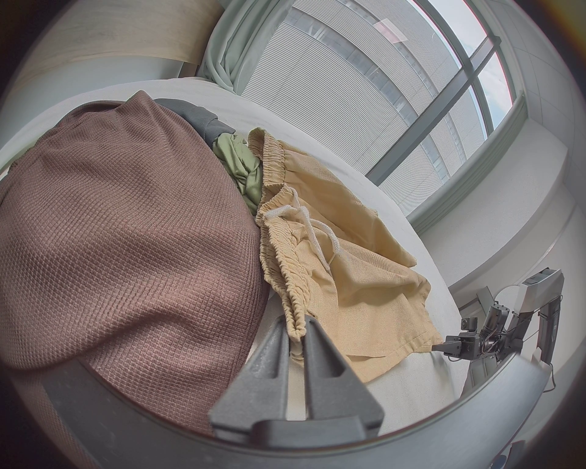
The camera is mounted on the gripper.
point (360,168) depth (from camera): 1.312 m.
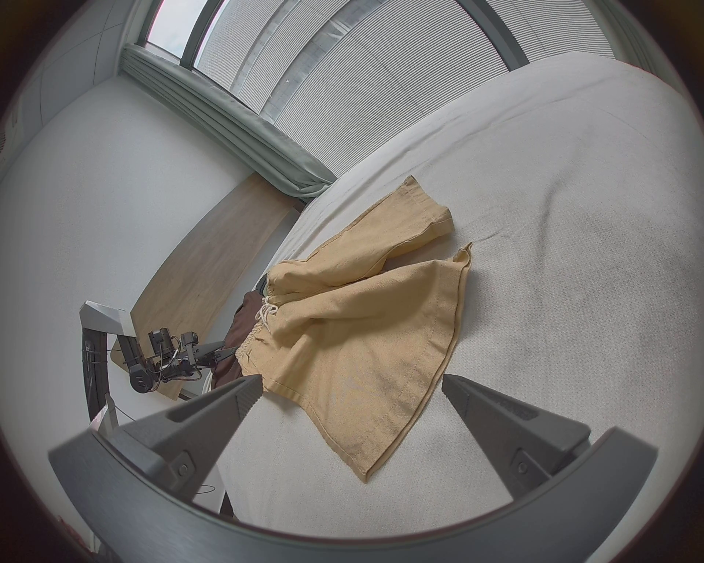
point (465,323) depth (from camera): 0.137 m.
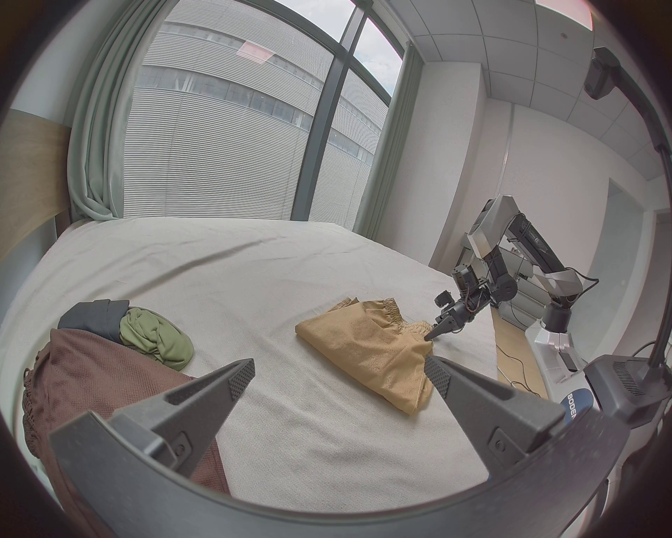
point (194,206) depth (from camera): 0.924 m.
